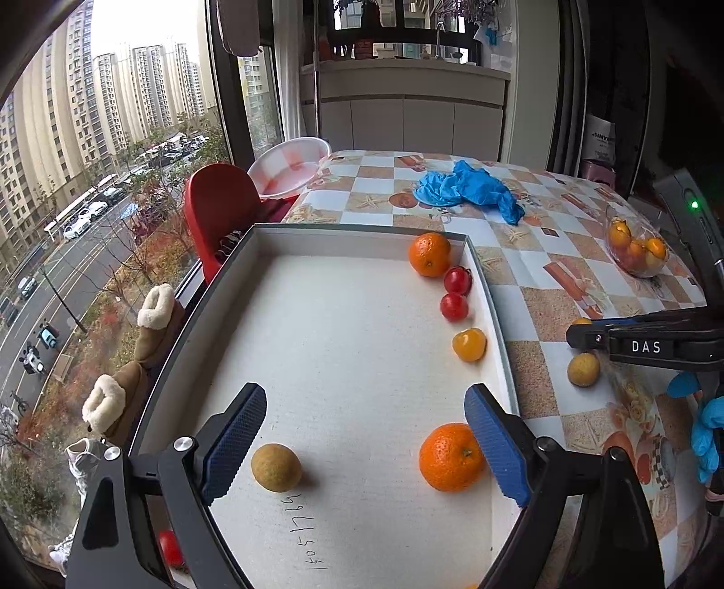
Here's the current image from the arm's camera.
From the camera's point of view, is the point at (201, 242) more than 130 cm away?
no
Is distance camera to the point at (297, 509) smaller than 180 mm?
yes
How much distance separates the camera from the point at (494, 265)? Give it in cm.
26.1 cm
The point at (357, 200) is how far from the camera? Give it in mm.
369 mm
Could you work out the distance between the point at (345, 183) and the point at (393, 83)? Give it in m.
1.220 m
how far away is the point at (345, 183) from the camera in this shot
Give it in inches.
16.1 in
